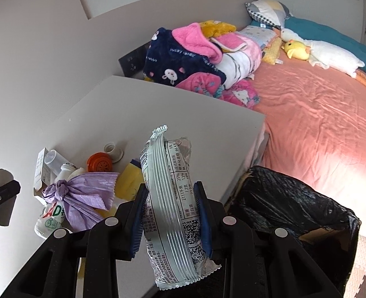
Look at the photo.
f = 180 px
Depth-wise, of the silver ribbed snack wrapper near (x=171, y=209) and point (x=274, y=49), the nearer is the silver ribbed snack wrapper near (x=171, y=209).
Comparing how far the black-lined trash bin near (x=298, y=209) and point (x=240, y=48) are from the camera, the nearer is the black-lined trash bin near (x=298, y=209).
The Euclidean distance from the black-lined trash bin near (x=298, y=209) to point (x=240, y=48) measures 67.7cm.
For point (x=256, y=124) versus point (x=139, y=70), closer to the camera is point (x=256, y=124).
Measured from the camera, the farther of point (x=114, y=58) and point (x=309, y=224) is point (x=114, y=58).
